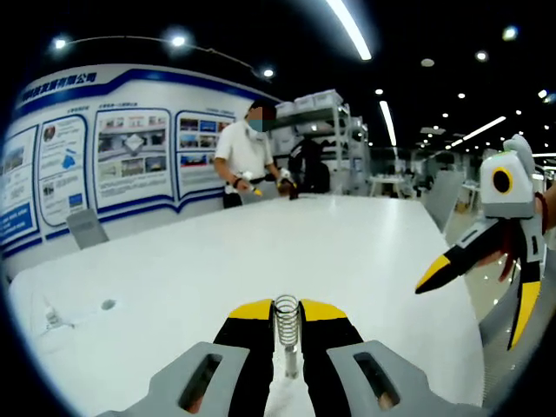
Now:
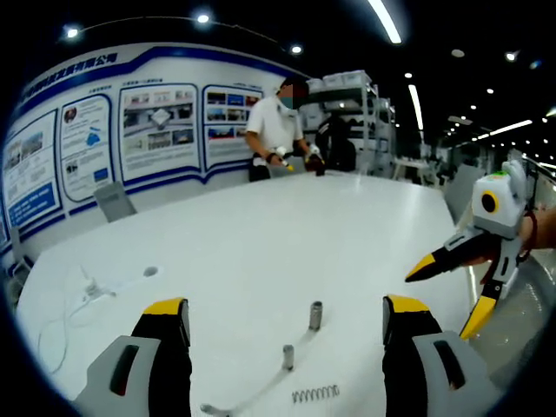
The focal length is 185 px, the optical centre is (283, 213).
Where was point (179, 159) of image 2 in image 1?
[152, 187]
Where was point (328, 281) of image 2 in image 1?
hidden
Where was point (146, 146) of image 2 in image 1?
[119, 172]
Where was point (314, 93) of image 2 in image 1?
[285, 116]
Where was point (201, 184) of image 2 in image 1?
[175, 213]
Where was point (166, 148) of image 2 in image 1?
[139, 175]
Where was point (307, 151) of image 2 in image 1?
[278, 176]
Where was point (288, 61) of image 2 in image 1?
[260, 85]
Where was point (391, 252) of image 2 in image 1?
[378, 271]
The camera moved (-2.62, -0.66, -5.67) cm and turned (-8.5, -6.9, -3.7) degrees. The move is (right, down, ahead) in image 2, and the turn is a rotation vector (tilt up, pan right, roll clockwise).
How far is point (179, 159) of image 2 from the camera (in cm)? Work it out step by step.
Same point in image 1: (152, 187)
Lens distortion: too large to triangulate
Depth by eye: about 177.3 cm
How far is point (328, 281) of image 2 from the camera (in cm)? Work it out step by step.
Same point in image 1: hidden, so can't triangulate
Depth by eye: about 32.6 cm
